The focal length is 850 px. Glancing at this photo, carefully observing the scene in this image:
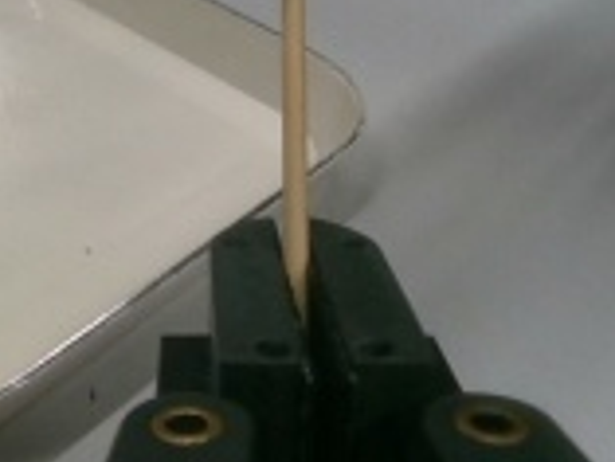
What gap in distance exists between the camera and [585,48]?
0.294m

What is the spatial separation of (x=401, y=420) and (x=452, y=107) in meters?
0.194

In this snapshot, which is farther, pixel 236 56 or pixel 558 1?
pixel 558 1

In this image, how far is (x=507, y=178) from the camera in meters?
0.232

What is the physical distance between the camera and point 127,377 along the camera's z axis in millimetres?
159

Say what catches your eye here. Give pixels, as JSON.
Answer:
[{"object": "thin wooden skewer", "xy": [295, 68]}]

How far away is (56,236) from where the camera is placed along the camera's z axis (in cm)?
18.0

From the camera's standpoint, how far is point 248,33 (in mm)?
230

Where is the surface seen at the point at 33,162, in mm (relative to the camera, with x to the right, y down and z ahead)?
(-65, -16, 196)

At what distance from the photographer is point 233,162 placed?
0.694ft

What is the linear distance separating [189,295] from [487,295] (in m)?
0.067

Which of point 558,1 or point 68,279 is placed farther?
point 558,1

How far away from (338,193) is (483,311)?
0.046m

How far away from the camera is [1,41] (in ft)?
0.766

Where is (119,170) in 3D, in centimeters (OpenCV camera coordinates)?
(-4.5, -1.5, 20.0)

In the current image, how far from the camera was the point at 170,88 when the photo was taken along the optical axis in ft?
0.756

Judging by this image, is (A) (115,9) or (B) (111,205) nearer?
(B) (111,205)
